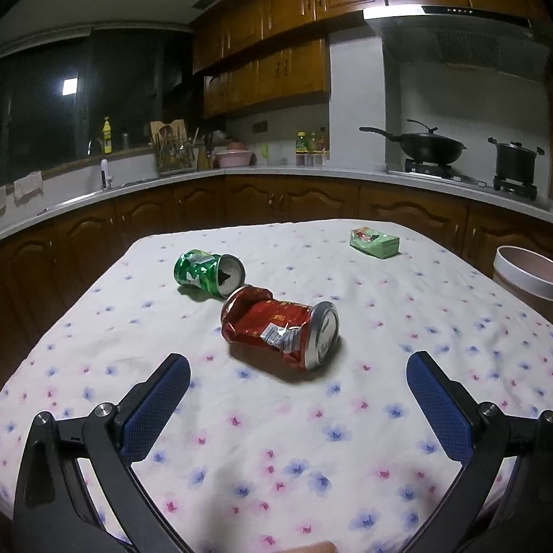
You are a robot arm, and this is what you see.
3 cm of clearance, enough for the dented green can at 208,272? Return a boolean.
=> false
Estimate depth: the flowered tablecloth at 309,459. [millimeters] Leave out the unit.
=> 137
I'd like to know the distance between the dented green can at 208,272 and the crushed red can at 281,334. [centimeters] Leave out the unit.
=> 14.7
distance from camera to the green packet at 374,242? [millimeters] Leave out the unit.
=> 451
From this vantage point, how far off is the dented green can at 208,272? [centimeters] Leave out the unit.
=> 29.7
